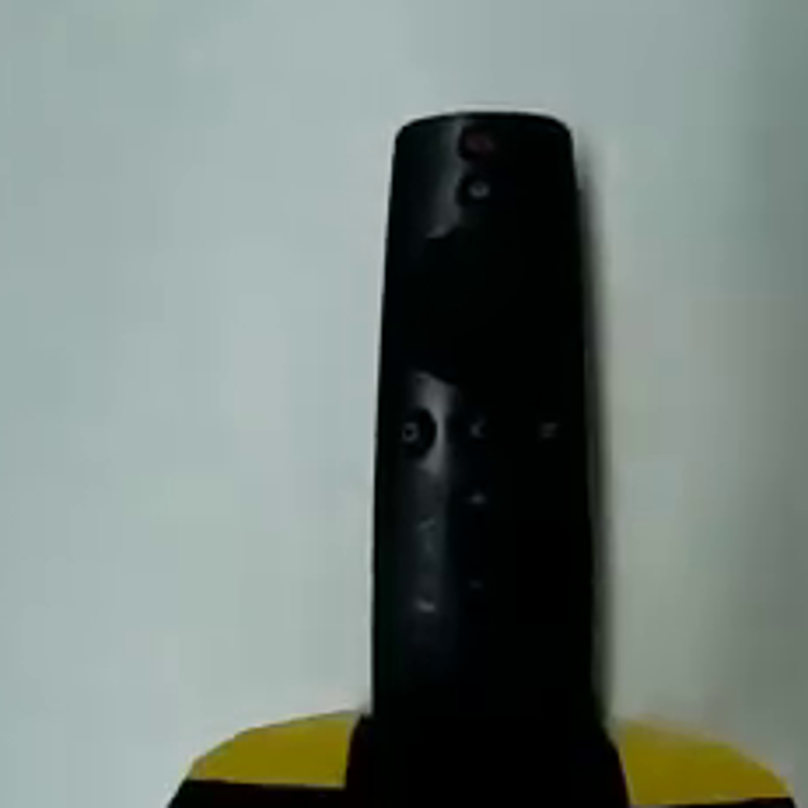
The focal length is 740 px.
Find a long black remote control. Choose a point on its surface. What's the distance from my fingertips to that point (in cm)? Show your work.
Where the fingertips would meet: at (479, 640), depth ≈ 12.4 cm
Long black remote control: at (484, 739), depth ≈ 10.6 cm
Ahead = object depth − fingertip depth = 10.6 − 12.4 = -1.8 cm
Right of the fingertips ≈ 0.1 cm
Down from the fingertips ≈ 1.0 cm
Straight-line distance = √(ahead² + right² + down²) = √((-1.8)² + 0.1² + 1.0²) = 2.1 cm
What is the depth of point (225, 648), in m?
0.13
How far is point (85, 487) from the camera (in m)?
0.14
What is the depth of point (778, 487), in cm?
13.4
